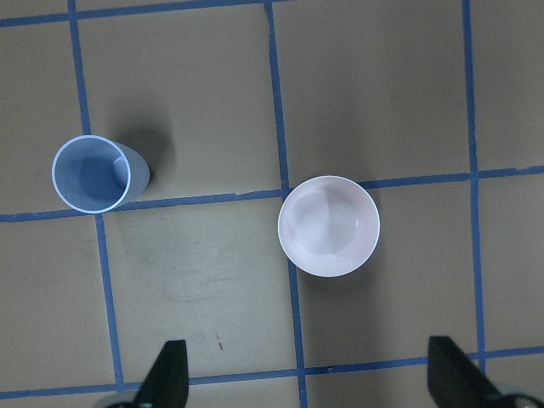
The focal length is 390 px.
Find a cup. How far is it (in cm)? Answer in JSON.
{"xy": [99, 174], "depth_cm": 47.8}
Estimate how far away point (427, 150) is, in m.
0.499
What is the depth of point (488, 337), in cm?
52.1
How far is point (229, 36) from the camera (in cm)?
48.4
